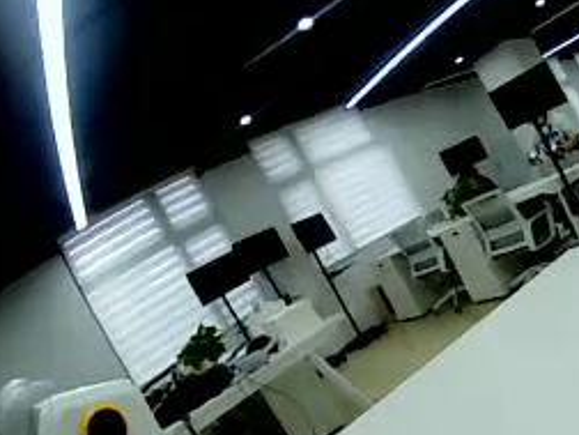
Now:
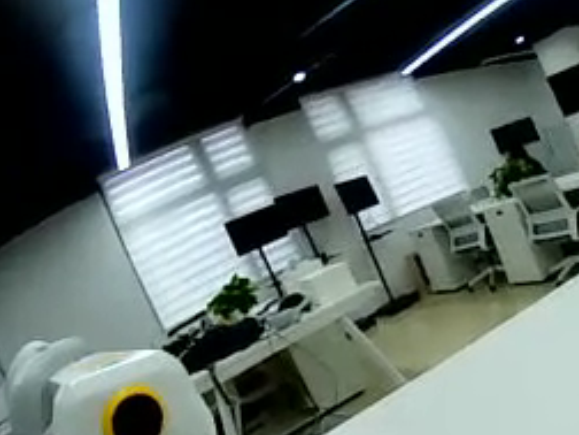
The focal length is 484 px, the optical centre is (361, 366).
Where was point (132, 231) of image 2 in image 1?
[95, 290]
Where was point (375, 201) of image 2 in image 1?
[332, 237]
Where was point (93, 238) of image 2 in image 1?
[58, 300]
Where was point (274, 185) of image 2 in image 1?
[231, 231]
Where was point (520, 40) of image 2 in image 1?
[459, 60]
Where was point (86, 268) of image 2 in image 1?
[53, 331]
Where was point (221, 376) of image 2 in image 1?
[197, 425]
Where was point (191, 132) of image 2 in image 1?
[146, 185]
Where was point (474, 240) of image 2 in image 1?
[434, 264]
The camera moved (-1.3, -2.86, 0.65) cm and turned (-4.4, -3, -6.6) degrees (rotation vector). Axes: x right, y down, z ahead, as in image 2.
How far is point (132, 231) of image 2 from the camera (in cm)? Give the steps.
Match in image 1: (95, 290)
Lens distortion: too large to triangulate
Estimated depth ≈ 418.8 cm
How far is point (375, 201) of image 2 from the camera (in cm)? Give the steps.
Match in image 1: (332, 237)
Lens distortion: too large to triangulate
Estimated depth ≈ 487.5 cm
